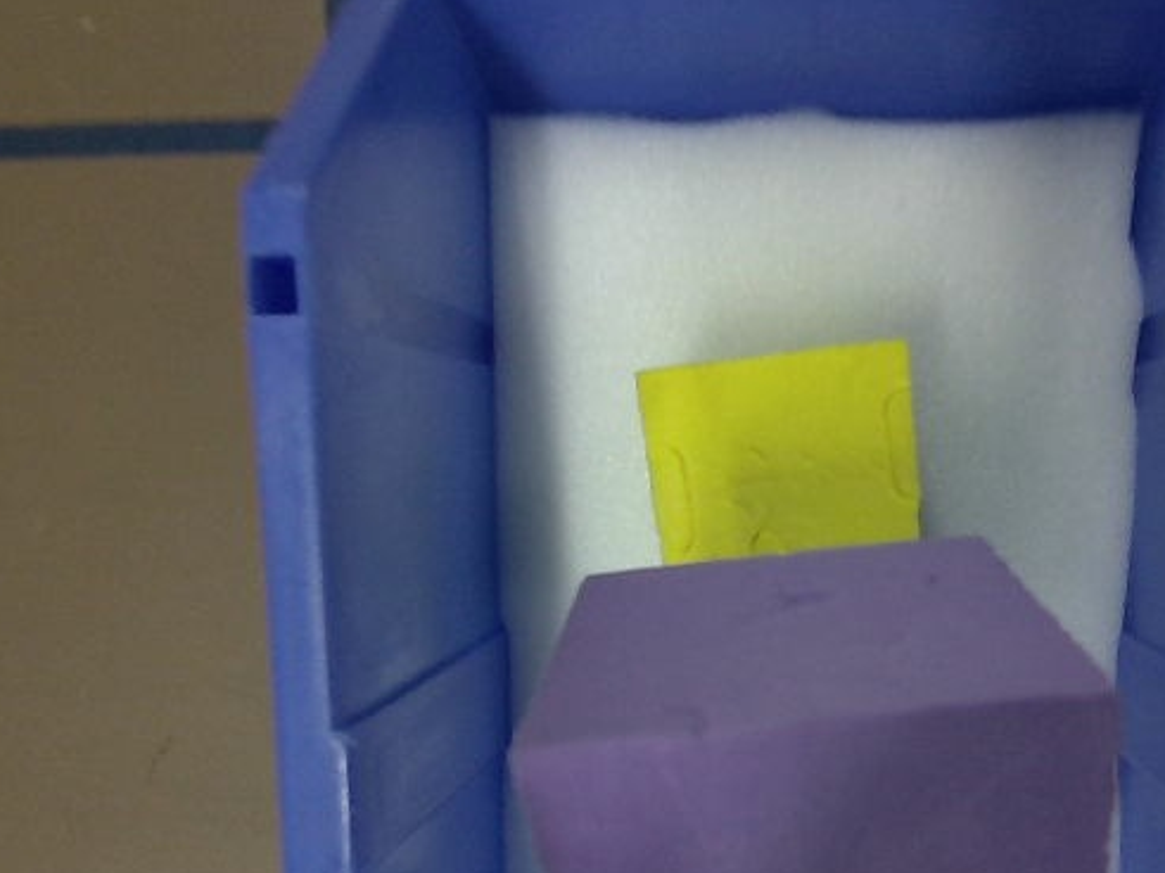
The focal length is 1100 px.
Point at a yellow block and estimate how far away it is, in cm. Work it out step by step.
Pixel: (777, 451)
Edges: (650, 465), (915, 438)
Size in pixels = √((915 - 650)² + (465 - 438)²) = 266 px
Physical size ≈ 5.8 cm
Depth = focal length · physical size / size in pixels = 1100 · 5.8 / 266 = 24.0 cm
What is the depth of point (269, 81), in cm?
32.4
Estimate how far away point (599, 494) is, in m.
0.304
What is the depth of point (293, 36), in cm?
32.2
